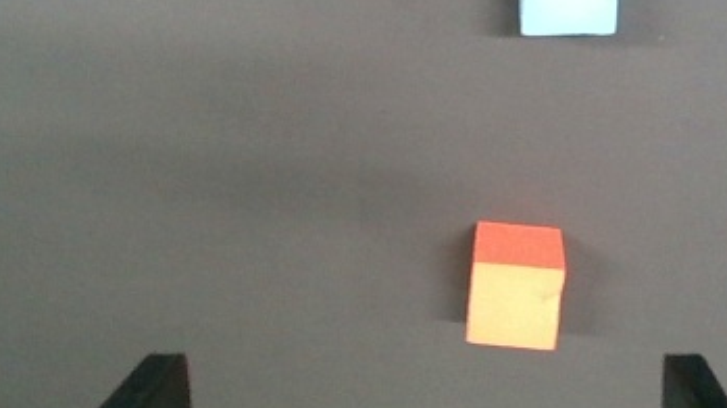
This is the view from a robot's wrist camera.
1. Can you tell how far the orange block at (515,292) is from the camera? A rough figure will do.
54 cm.
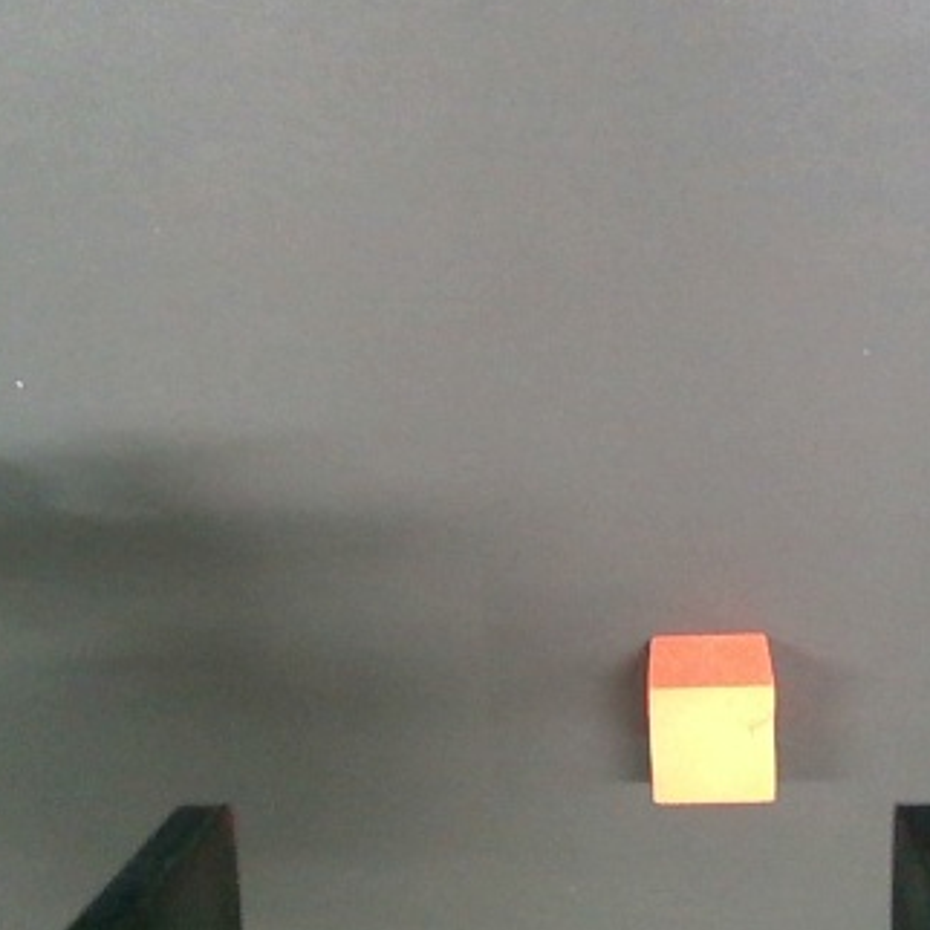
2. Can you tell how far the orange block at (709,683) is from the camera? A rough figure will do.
54 cm.
